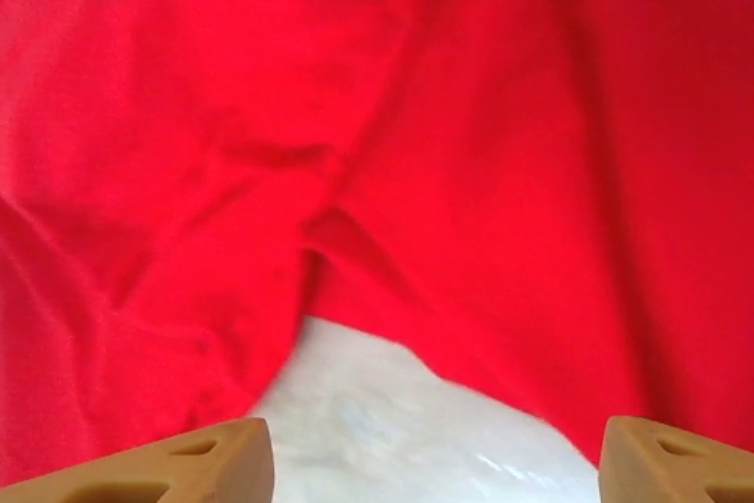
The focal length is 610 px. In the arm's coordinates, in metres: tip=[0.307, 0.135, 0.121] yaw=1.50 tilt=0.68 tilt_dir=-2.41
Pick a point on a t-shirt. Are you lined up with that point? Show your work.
T-shirt: pixel (452, 126)
Spot straight below the gripper: (611, 334)
Error right in the image ~ -0.055 m
Error up in the image ~ 0.067 m
Image right, in the arm's axes = (cos(yaw), sin(yaw)) = (cos(1.50), sin(1.50)) = (0.071, 0.997)
Image up, in the arm's axes = (-sin(yaw), cos(yaw)) = (-0.997, 0.071)
Move = error right * image right + error up * image up = -0.055 * (0.071, 0.997) + 0.067 * (-0.997, 0.071) = (-0.071, -0.050) m
Target = tip + move = (0.307, 0.135) + (-0.071, -0.050) = (0.236, 0.085) m
Distance to move = sqrt((-0.071)**2 + (-0.050)**2) = 0.087 m
Lined up (within 0.02 m)? 0.087 >= 0.02, so no
